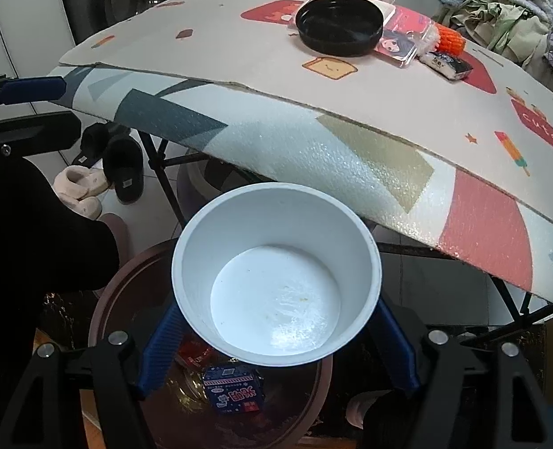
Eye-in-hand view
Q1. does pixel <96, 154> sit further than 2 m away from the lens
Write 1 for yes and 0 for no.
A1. 0

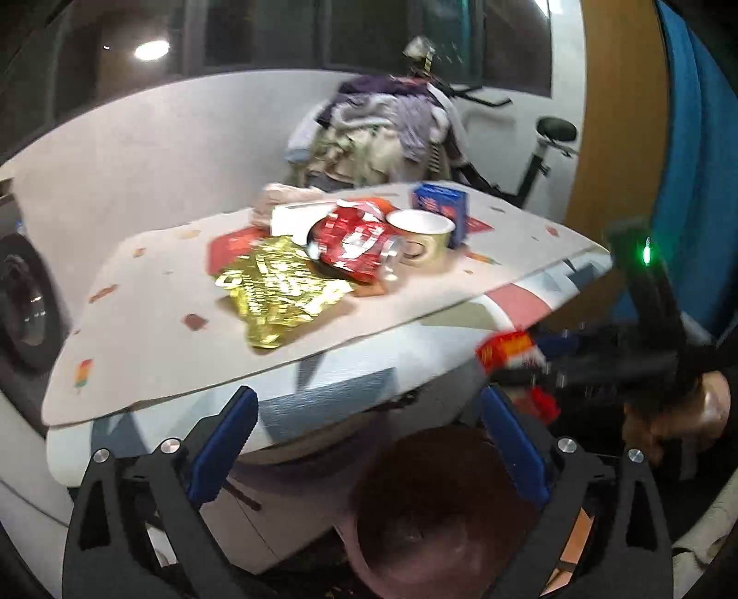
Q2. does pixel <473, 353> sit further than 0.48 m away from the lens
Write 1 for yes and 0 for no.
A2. 0

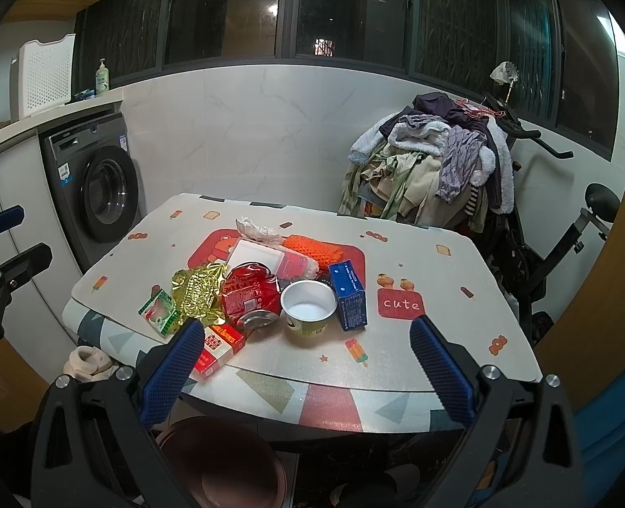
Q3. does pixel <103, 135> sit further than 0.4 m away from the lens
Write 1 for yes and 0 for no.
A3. 1

